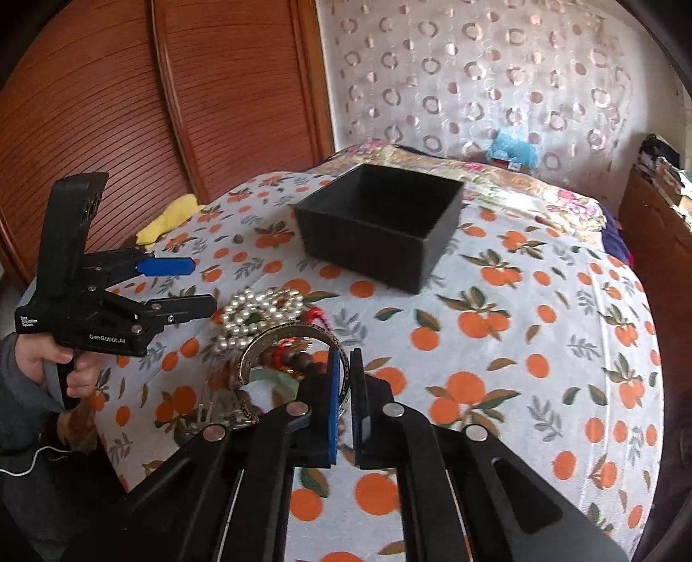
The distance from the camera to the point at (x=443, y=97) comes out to 1442 mm.
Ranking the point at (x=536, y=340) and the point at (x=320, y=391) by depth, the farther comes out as the point at (x=536, y=340).
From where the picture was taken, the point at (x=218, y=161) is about 832 mm away.
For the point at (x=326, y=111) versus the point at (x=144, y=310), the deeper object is the point at (x=326, y=111).
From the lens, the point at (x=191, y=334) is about 213 mm away.
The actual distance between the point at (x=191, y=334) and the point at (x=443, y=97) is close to 2070 mm.
